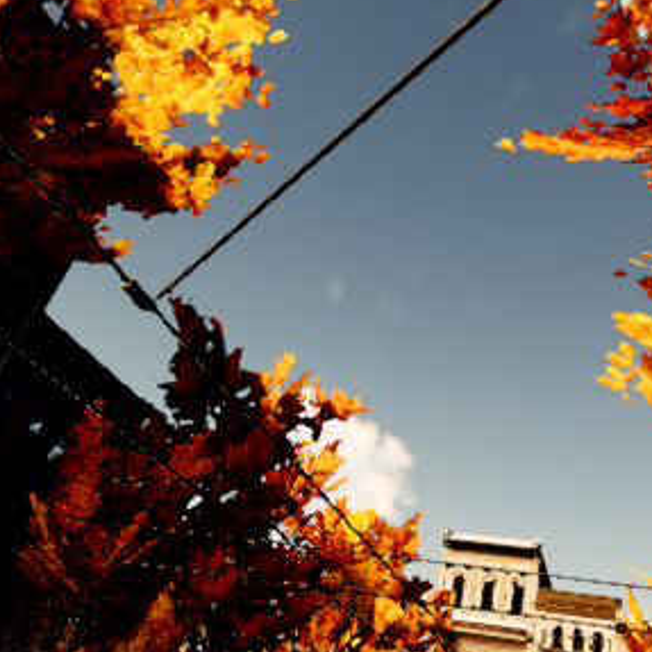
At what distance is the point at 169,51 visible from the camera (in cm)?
820

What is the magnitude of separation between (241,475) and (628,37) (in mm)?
11287

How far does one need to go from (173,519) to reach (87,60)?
9.20 m

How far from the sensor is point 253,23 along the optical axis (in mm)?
7904

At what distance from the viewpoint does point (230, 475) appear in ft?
51.1

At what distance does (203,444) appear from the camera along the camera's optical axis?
13922 millimetres

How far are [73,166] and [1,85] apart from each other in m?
1.53

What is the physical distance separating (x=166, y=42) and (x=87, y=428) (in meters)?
8.31

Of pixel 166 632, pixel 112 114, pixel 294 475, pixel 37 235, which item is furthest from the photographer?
pixel 294 475

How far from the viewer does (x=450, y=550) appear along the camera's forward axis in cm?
4241

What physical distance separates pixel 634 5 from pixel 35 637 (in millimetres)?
18150

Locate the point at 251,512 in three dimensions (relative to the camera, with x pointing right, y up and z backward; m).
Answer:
(-1.29, -3.45, -15.90)

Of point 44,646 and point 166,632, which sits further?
point 44,646

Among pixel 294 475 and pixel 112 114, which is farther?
pixel 294 475

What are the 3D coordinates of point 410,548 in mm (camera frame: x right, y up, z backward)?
(2894, -6743, -24704)

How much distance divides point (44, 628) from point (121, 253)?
458 inches

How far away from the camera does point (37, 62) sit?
7678 mm

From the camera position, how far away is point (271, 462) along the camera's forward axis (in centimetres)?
1564

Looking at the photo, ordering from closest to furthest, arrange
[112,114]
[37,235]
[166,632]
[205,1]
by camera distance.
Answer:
1. [205,1]
2. [112,114]
3. [37,235]
4. [166,632]

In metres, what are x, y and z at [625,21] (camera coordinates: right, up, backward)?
(3.42, 3.48, -7.41)

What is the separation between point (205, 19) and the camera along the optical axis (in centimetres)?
796

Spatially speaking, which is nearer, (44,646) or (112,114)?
(112,114)

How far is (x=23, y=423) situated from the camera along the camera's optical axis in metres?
17.9
